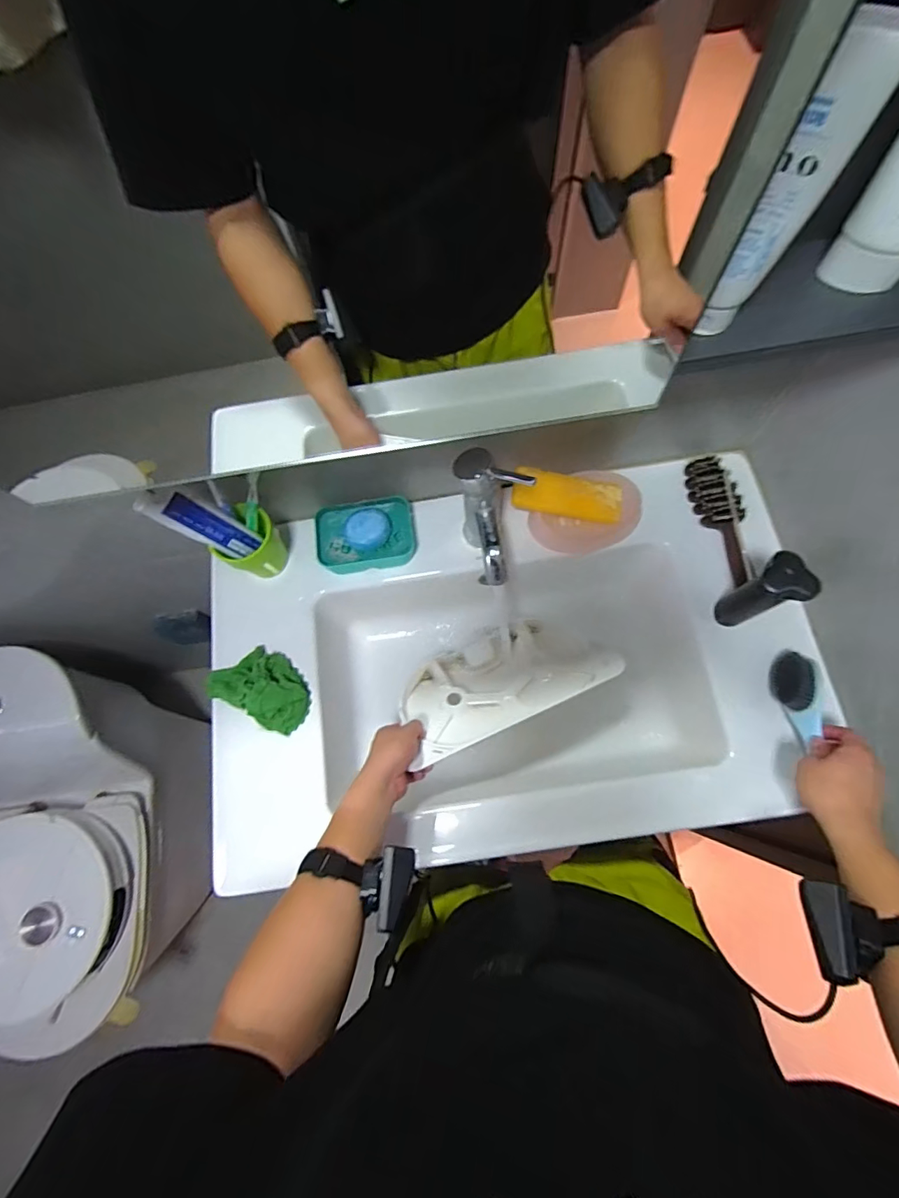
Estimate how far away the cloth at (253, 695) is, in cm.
66.7
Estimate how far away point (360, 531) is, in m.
0.694
